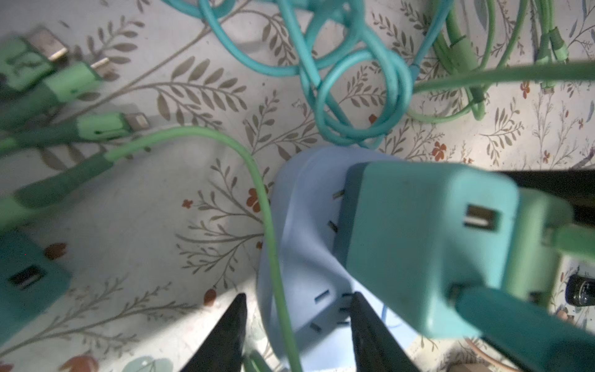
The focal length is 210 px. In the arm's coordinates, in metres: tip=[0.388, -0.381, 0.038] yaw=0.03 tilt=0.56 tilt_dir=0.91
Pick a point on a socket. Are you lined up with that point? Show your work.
Socket: at (302, 232)
Spot straight below the gripper: (295, 307)
Error right in the picture ≈ 0.000 m
Error up in the picture ≈ 0.033 m
Picture right, in the arm's axes = (cos(yaw), sin(yaw)) = (cos(0.03), sin(0.03)) = (1.000, 0.030)
Picture up, in the arm's axes = (-sin(yaw), cos(yaw)) = (-0.030, 1.000)
Move = error right × picture right + error up × picture up = 0.000 × (1.000, 0.030) + 0.033 × (-0.030, 1.000) = (-0.001, 0.033) m
New position = tip + move = (0.388, -0.381) + (-0.001, 0.033) = (0.387, -0.348) m
Length of the move = √((-0.001)² + 0.033²) = 0.033 m
Lined up (within 0.02 m)? 0.033 ≥ 0.02, so no
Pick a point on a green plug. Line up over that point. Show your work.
Green plug: at (535, 251)
Spot straight below the gripper: (295, 307)
Error right in the picture ≈ 0.049 m
Error up in the picture ≈ 0.035 m
Picture right, in the arm's axes = (cos(yaw), sin(yaw)) = (cos(0.03), sin(0.03)) = (1.000, 0.030)
Picture up, in the arm's axes = (-sin(yaw), cos(yaw)) = (-0.030, 1.000)
Move = error right × picture right + error up × picture up = 0.049 × (1.000, 0.030) + 0.035 × (-0.030, 1.000) = (0.048, 0.036) m
New position = tip + move = (0.388, -0.381) + (0.048, 0.036) = (0.436, -0.345) m
Length of the move = √(0.048² + 0.036²) = 0.060 m
Already lined up (within 0.02 m)? 0.060 ≥ 0.02, so no
